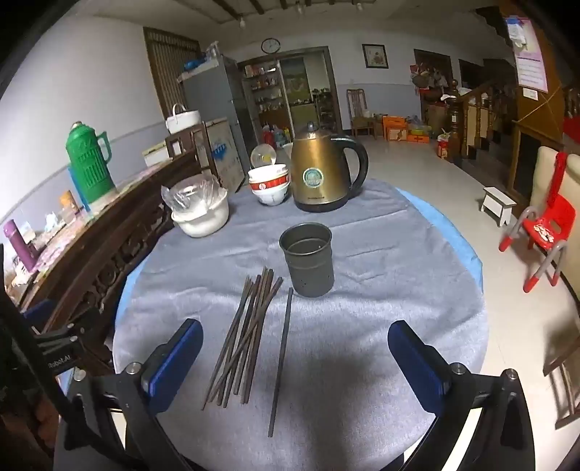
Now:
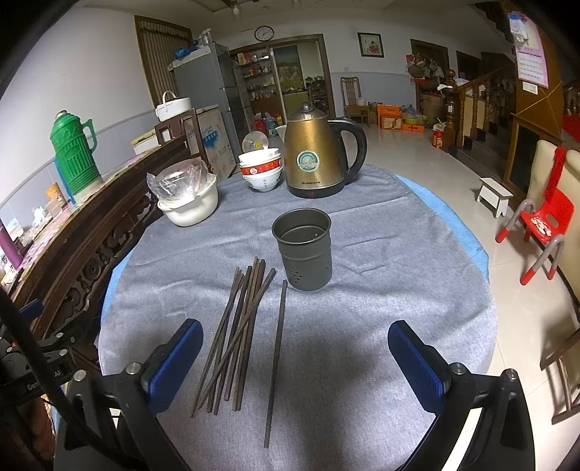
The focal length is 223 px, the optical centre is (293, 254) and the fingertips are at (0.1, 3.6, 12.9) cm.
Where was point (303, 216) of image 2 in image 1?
[307, 230]
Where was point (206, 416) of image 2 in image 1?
[215, 409]
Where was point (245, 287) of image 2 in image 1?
[255, 294]
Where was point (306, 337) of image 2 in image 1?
[309, 339]
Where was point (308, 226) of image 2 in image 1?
[312, 239]
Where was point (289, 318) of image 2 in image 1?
[294, 322]
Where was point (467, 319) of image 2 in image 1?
[458, 323]
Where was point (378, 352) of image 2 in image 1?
[374, 352]
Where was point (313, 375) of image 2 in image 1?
[315, 372]
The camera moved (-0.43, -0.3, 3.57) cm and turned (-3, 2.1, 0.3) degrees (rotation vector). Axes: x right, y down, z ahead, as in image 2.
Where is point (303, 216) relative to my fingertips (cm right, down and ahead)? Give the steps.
Same point in image 1: (307, 230)
Lens distortion: small
With the camera's turn undone = (307, 230) rotated by (3, -2.1, -0.3) degrees = (299, 218)
Shift in x = 299 − 303 = -4 px, too small to triangulate
Estimated depth ≈ 32.1 cm
Right of the camera = (x − centre x) × depth / focal length = (303 − 293) × 32.1 / 223 = 1.4 cm
Down from the camera = (y − centre y) × depth / focal length = (216 − 254) × 32.1 / 223 = -5.5 cm
From the fingertips = (right, down, depth) − fingertips = (1.4, -5.5, 32.1) − (0.1, 3.6, 12.9) = (1.3, -9.1, 19.2) cm
Would closing now pinch that exact spot? no
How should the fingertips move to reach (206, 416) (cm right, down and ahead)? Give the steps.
Same point in image 1: (215, 409)
Lens distortion: too large to triangulate
Estimated depth ≈ 20.6 cm
Right of the camera ≈ -10.9 cm
Down from the camera ≈ 20.1 cm
From the fingertips = (right, down, depth) − fingertips = (-10.9, 20.1, 20.6) − (0.1, 3.6, 12.9) = (-11.0, 16.5, 7.7) cm
Would closing now pinch that exact spot? no
